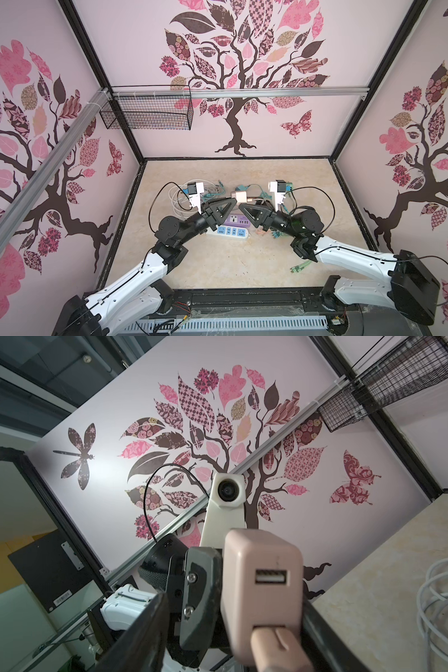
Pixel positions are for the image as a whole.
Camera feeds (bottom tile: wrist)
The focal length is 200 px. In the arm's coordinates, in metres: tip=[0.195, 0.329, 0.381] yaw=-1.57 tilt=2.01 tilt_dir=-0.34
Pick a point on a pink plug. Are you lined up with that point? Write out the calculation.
Pink plug: at (277, 651)
Spot straight below the gripper: (224, 600)
Gap right in the image ~ 0.013 m
Gap up in the image ~ -0.032 m
Image right, in the arm's axes = (cos(yaw), sin(yaw)) = (cos(-1.57), sin(-1.57)) = (0.001, -1.000)
Image up, in the arm's axes = (-sin(yaw), cos(yaw)) = (1.000, 0.001)
Move = gap right * image right + gap up * image up = 0.013 * (0.001, -1.000) + (-0.032) * (1.000, 0.001) = (-0.032, -0.013) m
New position = tip + move = (0.195, 0.329) + (-0.032, -0.013) = (0.163, 0.316) m
Length of the move = sqrt((-0.032)**2 + (-0.013)**2) = 0.035 m
Lined up (within 0.02 m)? 0.035 >= 0.02, so no
